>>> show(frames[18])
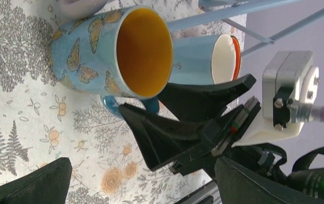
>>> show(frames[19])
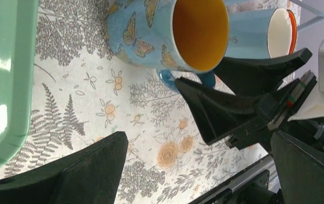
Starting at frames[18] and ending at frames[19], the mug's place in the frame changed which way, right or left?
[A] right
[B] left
A
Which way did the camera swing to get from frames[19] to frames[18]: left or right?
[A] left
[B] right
B
